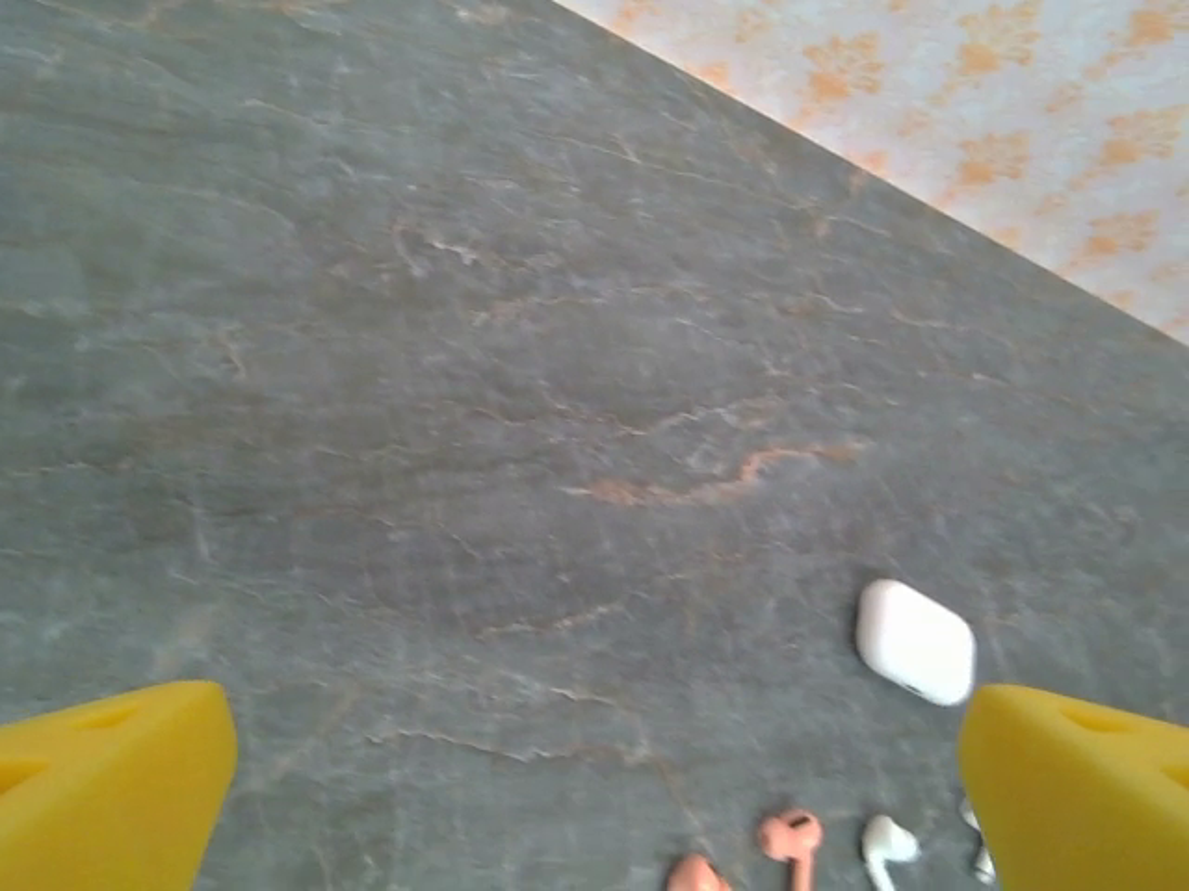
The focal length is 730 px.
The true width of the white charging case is 6.2 centimetres.
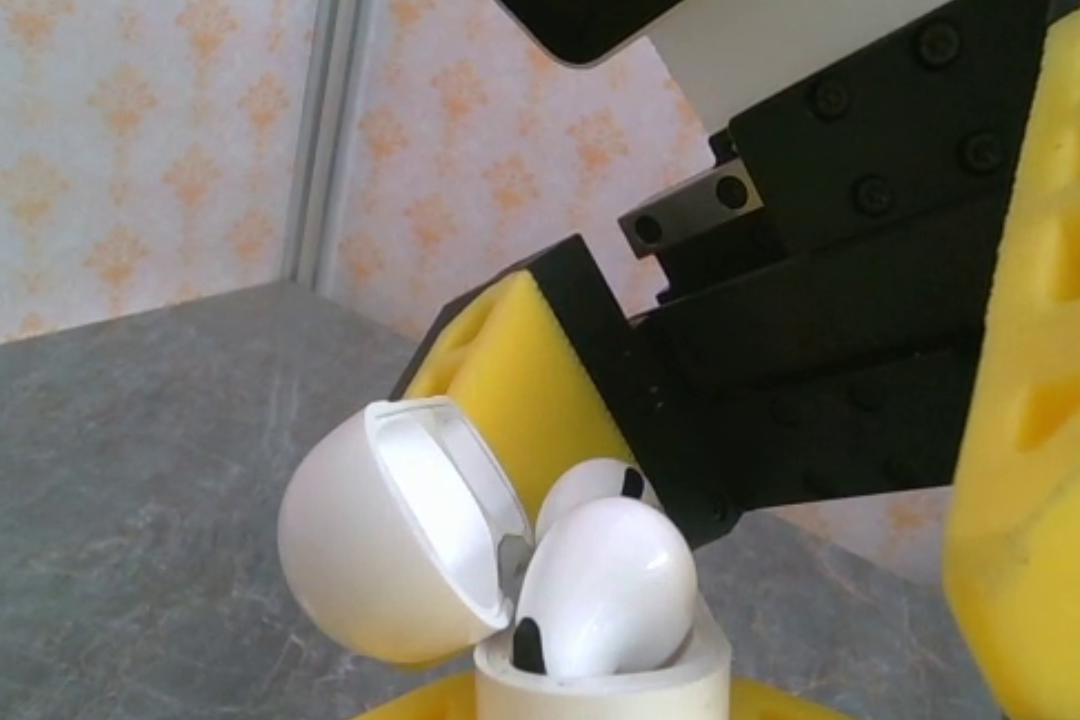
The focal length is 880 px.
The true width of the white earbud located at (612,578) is 1.4 centimetres.
